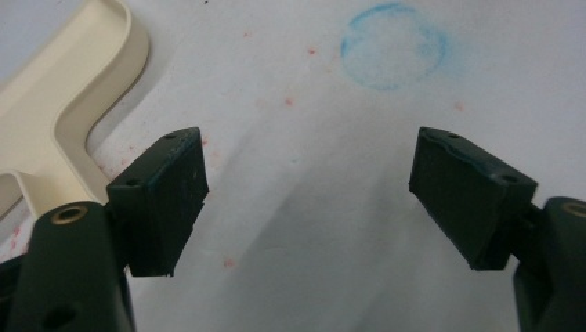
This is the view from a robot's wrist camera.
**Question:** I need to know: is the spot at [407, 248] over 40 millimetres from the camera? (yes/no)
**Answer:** yes

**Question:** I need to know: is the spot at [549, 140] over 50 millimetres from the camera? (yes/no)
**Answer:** yes

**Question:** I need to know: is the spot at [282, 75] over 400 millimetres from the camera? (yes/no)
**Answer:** no

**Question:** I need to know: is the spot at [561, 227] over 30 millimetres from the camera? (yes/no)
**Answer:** yes

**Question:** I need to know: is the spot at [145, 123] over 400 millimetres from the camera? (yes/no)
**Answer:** no

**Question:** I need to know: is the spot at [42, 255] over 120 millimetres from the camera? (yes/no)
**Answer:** no

